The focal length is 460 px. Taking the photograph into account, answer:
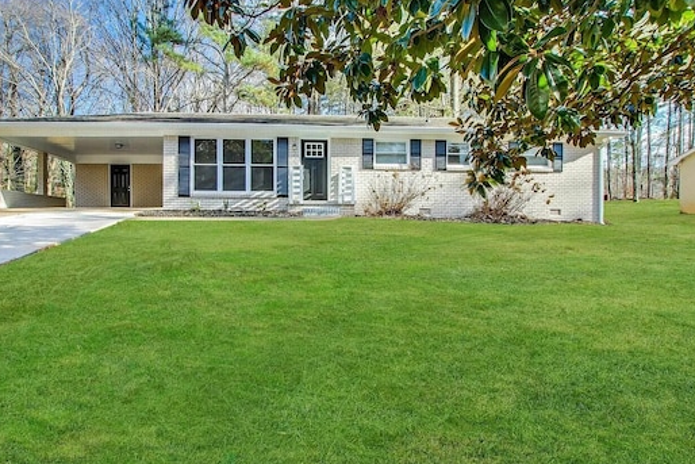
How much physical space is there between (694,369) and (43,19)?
92.5ft

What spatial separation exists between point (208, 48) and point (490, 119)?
2264cm

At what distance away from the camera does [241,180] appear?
45.1ft

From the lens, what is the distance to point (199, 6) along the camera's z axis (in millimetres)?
2153

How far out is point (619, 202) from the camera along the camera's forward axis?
2998 centimetres

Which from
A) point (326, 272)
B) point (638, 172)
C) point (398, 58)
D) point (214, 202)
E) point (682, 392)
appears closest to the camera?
point (398, 58)

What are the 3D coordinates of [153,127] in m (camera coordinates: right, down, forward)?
(-5.55, -2.98, 12.83)

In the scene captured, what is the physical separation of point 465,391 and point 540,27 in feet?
6.97

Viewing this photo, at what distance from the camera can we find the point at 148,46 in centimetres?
2290

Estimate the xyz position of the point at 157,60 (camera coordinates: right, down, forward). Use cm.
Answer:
(-982, -887, 2307)

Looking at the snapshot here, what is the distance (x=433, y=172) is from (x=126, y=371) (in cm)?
1252

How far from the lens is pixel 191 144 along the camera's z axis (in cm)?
1328

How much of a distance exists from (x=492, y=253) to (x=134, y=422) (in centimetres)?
568

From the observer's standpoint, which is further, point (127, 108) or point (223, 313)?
point (127, 108)

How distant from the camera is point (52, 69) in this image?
73.4ft

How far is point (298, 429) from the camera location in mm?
2165

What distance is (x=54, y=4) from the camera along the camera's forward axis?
22032 millimetres

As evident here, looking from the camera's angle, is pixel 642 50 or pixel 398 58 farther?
pixel 642 50

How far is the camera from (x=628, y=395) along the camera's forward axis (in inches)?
101

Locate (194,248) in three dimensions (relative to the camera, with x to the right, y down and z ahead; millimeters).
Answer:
(-2174, 225, 6453)

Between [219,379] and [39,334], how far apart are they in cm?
150

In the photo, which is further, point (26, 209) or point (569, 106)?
point (26, 209)

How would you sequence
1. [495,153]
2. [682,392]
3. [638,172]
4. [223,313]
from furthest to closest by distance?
[638,172] → [223,313] → [495,153] → [682,392]
